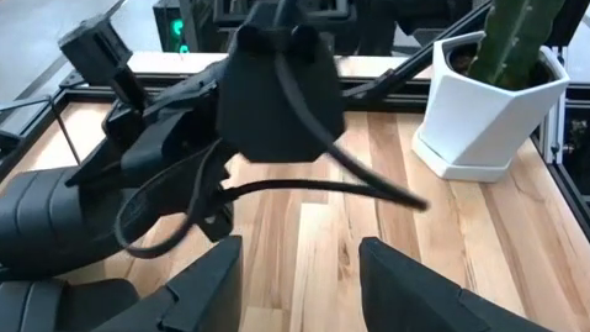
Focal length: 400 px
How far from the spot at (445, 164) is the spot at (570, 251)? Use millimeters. About 163 mm.
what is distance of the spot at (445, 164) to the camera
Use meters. About 0.520 m.
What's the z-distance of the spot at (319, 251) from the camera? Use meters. About 0.440 m.
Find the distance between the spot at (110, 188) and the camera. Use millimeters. About 298 mm.
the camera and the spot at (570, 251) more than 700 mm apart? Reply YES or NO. NO.
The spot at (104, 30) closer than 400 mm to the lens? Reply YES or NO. YES.
